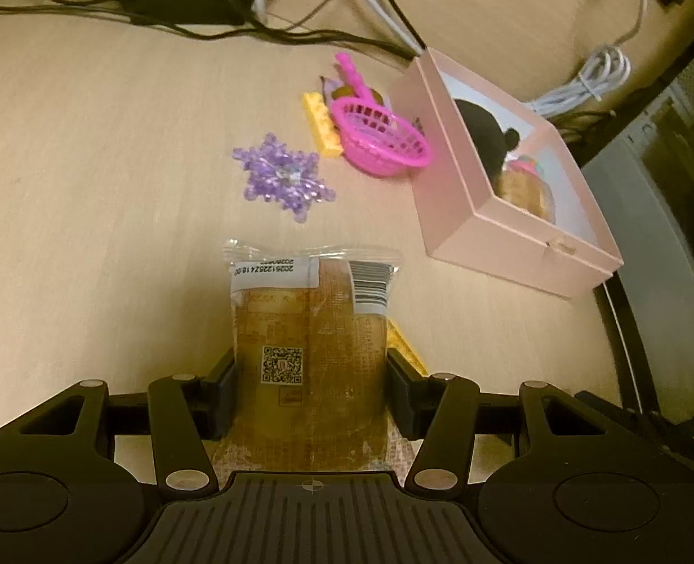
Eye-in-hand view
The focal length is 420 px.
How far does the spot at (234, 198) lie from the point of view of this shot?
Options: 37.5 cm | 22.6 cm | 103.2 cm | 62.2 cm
22.6 cm
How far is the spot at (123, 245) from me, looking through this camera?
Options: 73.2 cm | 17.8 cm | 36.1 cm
17.8 cm
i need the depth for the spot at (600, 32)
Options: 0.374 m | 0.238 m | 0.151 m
0.374 m
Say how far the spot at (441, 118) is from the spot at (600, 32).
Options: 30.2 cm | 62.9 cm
30.2 cm
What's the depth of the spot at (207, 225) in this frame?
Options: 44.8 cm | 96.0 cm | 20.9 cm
20.9 cm
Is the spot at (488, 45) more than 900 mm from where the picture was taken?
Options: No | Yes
No
